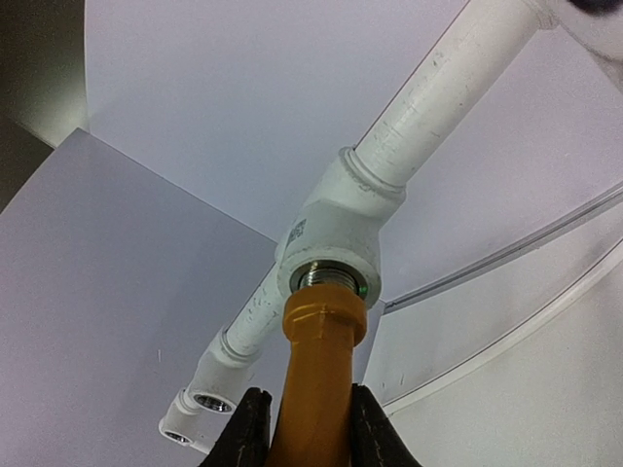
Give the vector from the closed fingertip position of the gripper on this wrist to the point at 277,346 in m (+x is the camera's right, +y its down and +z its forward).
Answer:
(-0.063, 0.207, 0.645)

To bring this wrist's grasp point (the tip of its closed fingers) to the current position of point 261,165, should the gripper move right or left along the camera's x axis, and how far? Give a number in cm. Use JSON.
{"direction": "left", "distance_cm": 8.6}

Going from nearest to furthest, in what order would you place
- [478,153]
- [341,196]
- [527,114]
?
[341,196] < [527,114] < [478,153]

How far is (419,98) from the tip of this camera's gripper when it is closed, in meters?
0.104

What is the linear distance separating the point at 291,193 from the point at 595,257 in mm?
558

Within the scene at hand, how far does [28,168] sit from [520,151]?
1.532 m

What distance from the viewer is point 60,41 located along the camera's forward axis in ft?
1.803

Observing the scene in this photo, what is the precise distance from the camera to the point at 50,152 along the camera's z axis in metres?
1.045

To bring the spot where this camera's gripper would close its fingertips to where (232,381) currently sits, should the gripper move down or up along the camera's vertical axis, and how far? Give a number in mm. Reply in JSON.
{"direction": "down", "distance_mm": 51}

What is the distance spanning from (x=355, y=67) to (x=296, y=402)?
0.434 meters

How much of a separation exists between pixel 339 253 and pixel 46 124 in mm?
1224

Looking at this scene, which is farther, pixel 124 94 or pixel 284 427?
pixel 124 94

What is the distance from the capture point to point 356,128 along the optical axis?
496 mm

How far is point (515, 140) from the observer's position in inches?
15.79

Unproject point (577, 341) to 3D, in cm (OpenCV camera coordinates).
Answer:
(35.1, 13.8, 31.6)

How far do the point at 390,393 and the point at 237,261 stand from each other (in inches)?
18.16

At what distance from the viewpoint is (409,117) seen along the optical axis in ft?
0.353

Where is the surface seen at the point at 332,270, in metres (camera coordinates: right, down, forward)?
(0.010, 0.013, 0.115)

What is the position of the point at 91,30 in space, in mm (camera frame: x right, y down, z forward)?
(-415, -396, 478)

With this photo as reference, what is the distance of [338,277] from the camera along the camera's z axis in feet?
0.372

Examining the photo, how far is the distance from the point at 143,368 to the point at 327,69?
641 millimetres

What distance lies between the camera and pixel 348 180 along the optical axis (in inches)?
4.96

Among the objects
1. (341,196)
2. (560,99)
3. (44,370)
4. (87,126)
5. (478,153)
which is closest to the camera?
(341,196)

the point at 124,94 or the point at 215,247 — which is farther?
the point at 215,247

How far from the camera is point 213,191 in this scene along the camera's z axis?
0.768 meters

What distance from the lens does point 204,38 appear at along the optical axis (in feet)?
1.454

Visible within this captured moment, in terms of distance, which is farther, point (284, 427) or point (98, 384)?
point (98, 384)
